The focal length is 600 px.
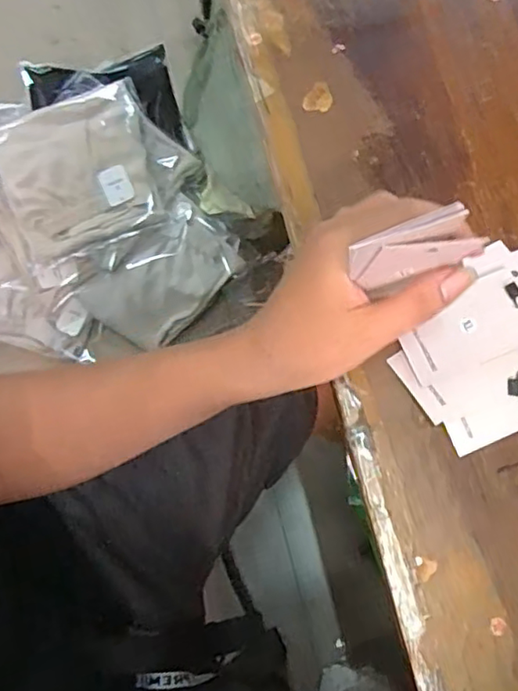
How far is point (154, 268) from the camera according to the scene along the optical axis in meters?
1.11

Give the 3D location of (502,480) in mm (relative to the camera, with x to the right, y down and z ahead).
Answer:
(144, 80, 340)

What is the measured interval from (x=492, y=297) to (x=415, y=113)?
149mm

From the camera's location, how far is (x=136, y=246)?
1089 millimetres

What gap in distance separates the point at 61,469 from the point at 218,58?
2.453 ft

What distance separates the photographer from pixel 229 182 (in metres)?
0.86

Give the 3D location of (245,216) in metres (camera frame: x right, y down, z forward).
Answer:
(-0.021, -0.231, 1.074)

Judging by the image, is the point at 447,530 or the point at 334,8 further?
the point at 334,8

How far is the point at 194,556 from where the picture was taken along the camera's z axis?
509 millimetres

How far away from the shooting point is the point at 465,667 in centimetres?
31.6

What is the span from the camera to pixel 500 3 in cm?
43.6

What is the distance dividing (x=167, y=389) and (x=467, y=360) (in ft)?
0.58

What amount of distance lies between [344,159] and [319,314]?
159 mm

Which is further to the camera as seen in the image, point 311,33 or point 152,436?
point 311,33

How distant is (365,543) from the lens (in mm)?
1043

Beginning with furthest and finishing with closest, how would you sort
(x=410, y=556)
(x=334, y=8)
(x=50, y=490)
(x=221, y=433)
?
(x=221, y=433)
(x=334, y=8)
(x=50, y=490)
(x=410, y=556)

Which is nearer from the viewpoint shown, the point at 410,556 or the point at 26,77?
the point at 410,556

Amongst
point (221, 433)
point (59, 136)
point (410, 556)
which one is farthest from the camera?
point (59, 136)

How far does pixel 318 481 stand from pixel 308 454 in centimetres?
5.3

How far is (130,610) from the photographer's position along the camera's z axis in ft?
1.53

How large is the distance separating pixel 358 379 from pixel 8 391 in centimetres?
21.3

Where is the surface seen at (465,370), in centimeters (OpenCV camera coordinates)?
(12.4, 1.5, 34.6)

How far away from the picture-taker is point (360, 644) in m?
0.98
